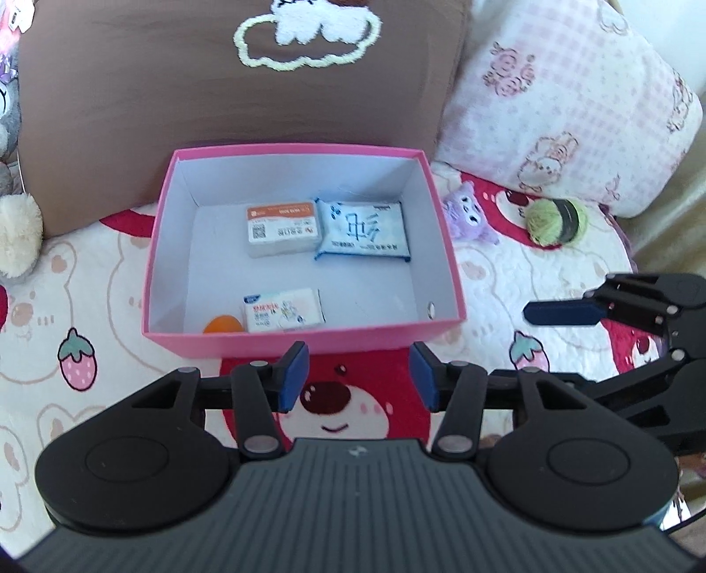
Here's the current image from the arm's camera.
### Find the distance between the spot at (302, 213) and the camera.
It's about 15.2 in away.

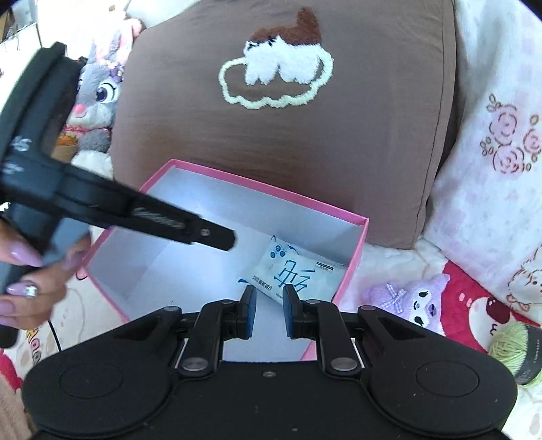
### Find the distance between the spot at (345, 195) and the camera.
It's about 10.9 in away.

